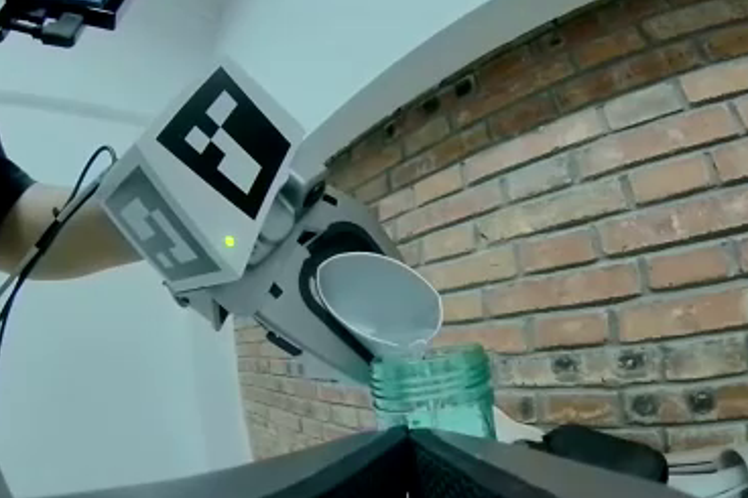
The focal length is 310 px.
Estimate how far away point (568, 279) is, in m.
0.411
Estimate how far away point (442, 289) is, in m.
0.550
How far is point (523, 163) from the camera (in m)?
0.454
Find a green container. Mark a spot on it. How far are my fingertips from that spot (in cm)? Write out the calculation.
Where the fingertips would meet: pixel (393, 423), depth: about 10.7 cm
Green container: pixel (438, 389), depth: about 13.8 cm
Forward = object depth - fingertip depth = 13.8 - 10.7 = 3.1 cm
Right of the fingertips: about 1.9 cm
Down from the fingertips: about -0.2 cm
Distance = sqrt(forward^2 + right^2 + down^2) = sqrt(3.1^2 + 1.9^2 + (-0.2)^2) = 3.6 cm
